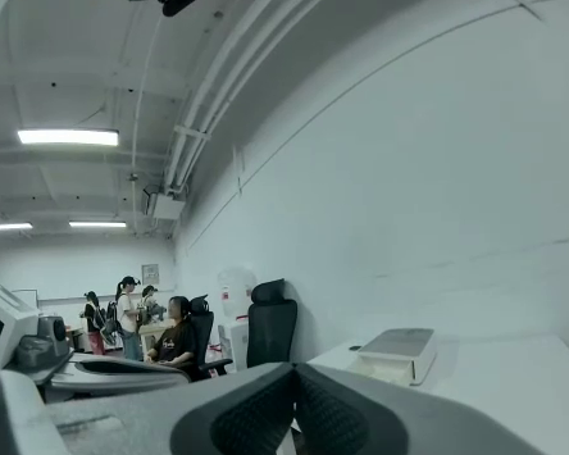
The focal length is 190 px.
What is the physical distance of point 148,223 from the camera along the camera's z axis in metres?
4.303

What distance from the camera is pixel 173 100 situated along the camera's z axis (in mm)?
2264

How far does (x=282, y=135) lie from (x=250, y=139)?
22.16 inches

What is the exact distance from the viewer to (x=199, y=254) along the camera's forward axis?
119.47 inches

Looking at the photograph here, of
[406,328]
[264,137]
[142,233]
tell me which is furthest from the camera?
[142,233]

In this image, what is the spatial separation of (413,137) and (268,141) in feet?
3.977

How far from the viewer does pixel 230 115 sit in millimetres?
2465

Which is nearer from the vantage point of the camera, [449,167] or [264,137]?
[449,167]

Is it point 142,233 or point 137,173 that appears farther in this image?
point 142,233

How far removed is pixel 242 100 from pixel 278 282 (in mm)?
2214

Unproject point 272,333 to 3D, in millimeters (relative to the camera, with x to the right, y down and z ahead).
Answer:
(-88, 692, 1140)

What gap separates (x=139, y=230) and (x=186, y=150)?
3.403m

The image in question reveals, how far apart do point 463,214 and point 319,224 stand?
729 mm

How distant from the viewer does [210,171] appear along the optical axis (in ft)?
9.282

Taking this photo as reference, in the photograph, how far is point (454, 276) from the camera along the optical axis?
1.848 feet

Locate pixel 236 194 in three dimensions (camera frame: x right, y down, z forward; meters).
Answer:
(-0.506, -0.358, 2.052)

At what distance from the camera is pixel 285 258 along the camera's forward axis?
1.345 metres

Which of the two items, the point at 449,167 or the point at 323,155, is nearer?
the point at 449,167

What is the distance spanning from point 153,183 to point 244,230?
8.717 feet

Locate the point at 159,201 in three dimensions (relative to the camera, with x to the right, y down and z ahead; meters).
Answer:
(-2.162, -0.508, 3.121)

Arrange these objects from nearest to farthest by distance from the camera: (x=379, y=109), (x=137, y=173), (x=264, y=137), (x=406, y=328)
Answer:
(x=406, y=328), (x=379, y=109), (x=264, y=137), (x=137, y=173)

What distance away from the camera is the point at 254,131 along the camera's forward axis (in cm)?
190.6

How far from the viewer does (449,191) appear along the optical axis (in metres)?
0.623
